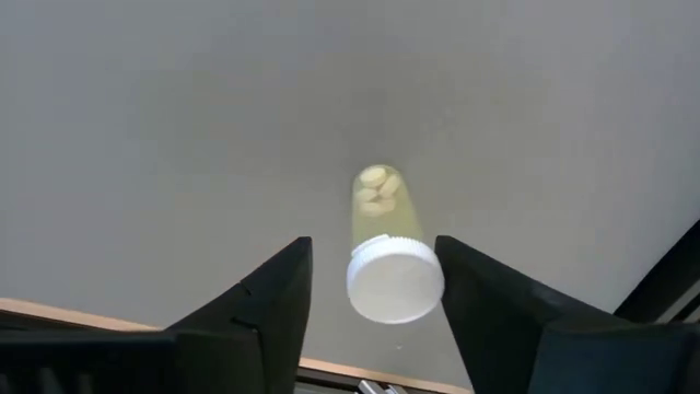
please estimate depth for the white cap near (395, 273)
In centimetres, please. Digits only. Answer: 9
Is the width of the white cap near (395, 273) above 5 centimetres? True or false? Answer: false
